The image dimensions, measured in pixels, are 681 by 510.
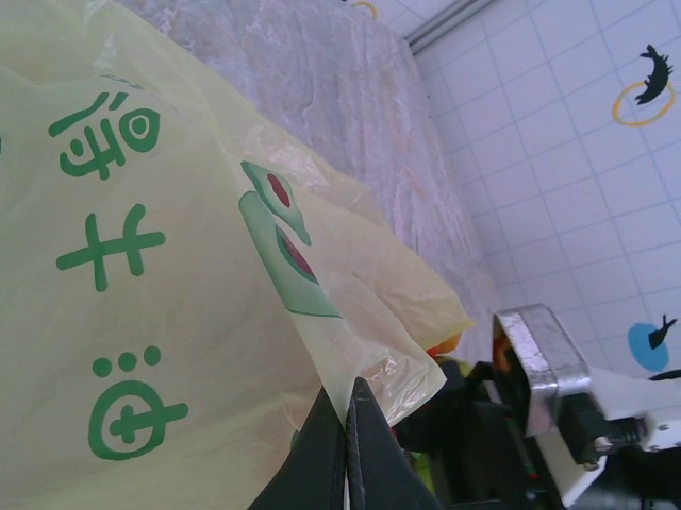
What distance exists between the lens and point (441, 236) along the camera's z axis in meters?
0.628

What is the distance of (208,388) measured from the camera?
6.97 inches

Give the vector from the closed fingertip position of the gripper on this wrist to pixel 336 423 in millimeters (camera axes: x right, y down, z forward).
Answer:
(-2, -4, -23)

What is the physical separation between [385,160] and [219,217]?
41.0 centimetres

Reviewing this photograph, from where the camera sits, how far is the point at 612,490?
19.5 cm

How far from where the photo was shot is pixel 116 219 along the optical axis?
0.587 feet

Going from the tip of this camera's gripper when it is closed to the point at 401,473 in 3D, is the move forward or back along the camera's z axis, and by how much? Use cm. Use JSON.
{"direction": "back", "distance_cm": 3.8}

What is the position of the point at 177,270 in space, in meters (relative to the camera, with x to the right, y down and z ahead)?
(-0.070, 0.006, 0.181)

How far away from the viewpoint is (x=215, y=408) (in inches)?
6.92

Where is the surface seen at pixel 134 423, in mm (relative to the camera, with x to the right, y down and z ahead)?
(-84, 68, 170)

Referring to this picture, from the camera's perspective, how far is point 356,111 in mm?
543

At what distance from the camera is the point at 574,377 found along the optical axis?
0.152 meters

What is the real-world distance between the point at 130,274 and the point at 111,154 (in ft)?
0.181

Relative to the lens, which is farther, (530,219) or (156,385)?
(530,219)

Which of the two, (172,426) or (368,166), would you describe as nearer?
(172,426)

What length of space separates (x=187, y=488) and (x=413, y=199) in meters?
0.489

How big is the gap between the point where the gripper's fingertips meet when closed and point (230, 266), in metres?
0.105

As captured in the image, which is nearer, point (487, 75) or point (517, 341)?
point (517, 341)

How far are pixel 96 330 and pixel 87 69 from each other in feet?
0.429

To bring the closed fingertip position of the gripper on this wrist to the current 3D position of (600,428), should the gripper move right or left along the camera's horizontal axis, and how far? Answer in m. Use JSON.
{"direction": "right", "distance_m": 0.091}

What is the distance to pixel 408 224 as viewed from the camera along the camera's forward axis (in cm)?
55.8

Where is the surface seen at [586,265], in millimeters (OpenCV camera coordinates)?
(422, 14, 705)

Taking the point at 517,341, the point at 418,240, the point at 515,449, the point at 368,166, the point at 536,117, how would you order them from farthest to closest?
the point at 536,117 > the point at 418,240 > the point at 368,166 > the point at 515,449 > the point at 517,341

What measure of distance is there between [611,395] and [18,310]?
0.231 metres

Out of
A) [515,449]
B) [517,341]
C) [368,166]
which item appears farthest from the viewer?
[368,166]

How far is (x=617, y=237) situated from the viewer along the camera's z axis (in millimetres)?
675

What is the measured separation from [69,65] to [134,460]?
7.42 inches
